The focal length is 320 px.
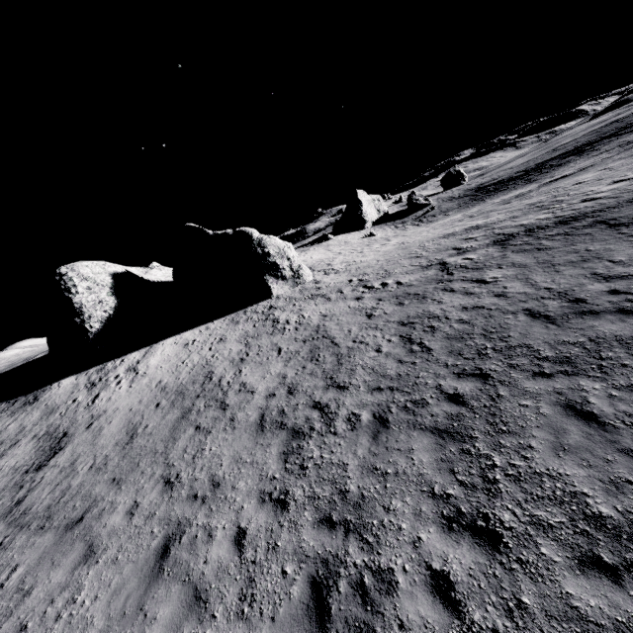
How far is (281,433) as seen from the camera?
9.38 metres

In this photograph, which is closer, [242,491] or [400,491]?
[400,491]

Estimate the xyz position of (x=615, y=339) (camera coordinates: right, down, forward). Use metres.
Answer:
(7.01, 0.54, 7.41)

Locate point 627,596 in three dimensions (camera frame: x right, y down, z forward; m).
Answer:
(3.68, 3.32, 3.74)

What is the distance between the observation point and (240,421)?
35.5 feet

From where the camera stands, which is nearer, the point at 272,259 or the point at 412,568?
the point at 412,568

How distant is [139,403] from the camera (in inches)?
598

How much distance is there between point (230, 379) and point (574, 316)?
12.5 metres

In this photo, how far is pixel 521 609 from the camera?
4.01m

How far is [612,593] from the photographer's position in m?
3.81

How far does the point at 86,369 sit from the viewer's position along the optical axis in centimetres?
2150

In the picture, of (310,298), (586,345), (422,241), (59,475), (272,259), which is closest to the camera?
(586,345)

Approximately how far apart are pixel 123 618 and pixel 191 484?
302 centimetres

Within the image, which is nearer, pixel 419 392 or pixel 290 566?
pixel 290 566

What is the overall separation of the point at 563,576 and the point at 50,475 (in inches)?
619

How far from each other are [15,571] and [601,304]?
1730cm

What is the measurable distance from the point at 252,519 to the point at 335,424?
3.05 metres

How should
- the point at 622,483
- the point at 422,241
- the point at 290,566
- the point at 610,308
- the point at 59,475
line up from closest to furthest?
the point at 622,483 → the point at 290,566 → the point at 610,308 → the point at 59,475 → the point at 422,241

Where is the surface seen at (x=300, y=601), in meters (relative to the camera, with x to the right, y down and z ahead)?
(-0.27, 4.64, 5.14)

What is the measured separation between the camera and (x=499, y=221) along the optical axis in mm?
22219

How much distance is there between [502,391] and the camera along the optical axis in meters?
7.44

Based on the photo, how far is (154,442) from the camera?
38.0ft

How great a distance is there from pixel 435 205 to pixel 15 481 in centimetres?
6557
